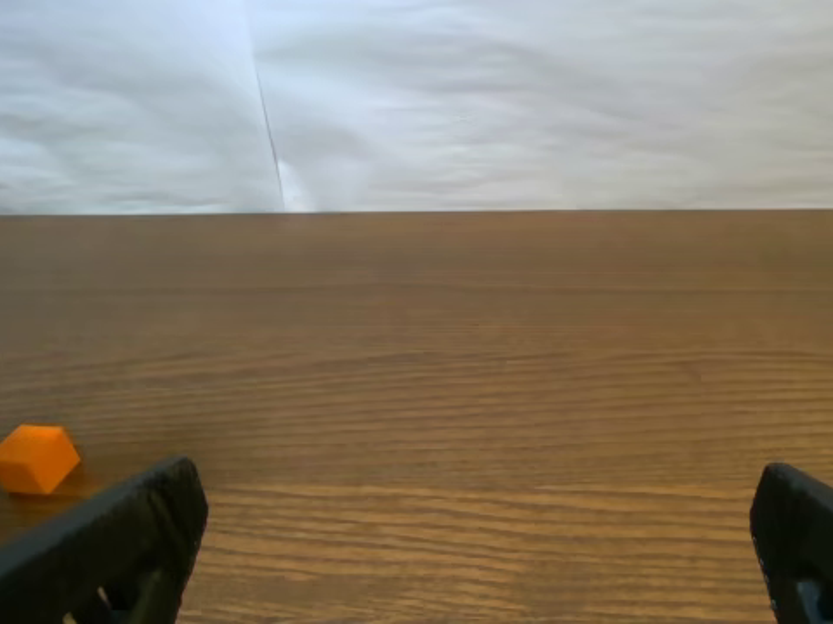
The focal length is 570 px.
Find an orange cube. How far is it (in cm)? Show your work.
Location: (33, 460)
Endpoints: (10, 435), (58, 483)
Size in pixels = sqrt((58 - 10)^2 + (483 - 435)^2) = 68 px
True size: about 3.8 cm
Distance = focal length * true size / size in pixels = 570 * 3.8 / 68 = 31.9 cm
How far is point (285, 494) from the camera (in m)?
0.314
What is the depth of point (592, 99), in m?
0.571
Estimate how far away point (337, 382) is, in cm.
39.7
